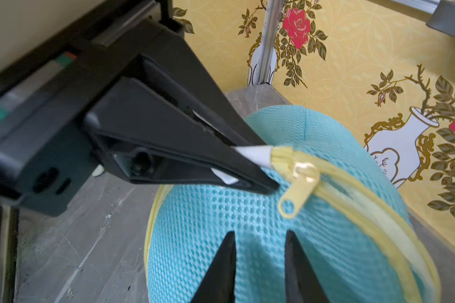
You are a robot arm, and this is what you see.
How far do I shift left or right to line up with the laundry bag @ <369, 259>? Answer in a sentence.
Taken left-right from the claw, the laundry bag @ <369, 259> is located 45 mm right.
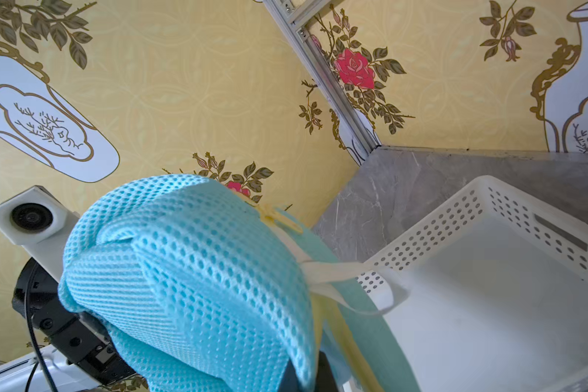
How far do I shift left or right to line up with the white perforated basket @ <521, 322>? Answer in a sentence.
Taken left-right from the claw, the white perforated basket @ <521, 322> is located 287 mm right.
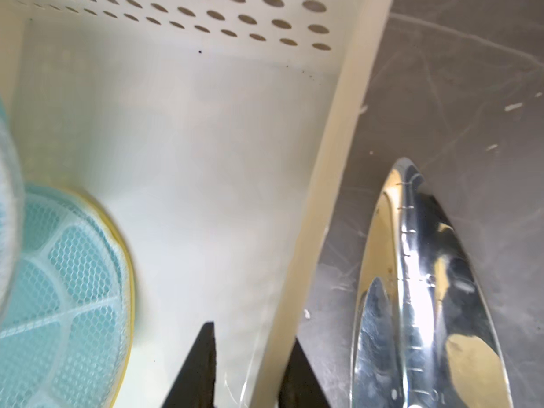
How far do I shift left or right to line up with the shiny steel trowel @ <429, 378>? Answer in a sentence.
Taken left-right from the claw, the shiny steel trowel @ <429, 378> is located 76 mm right.
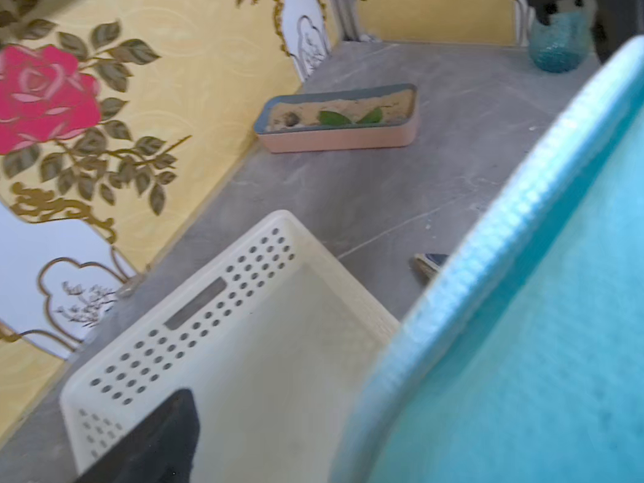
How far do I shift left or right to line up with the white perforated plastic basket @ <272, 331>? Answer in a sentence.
Taken left-right from the claw, the white perforated plastic basket @ <272, 331> is located 124 mm left.
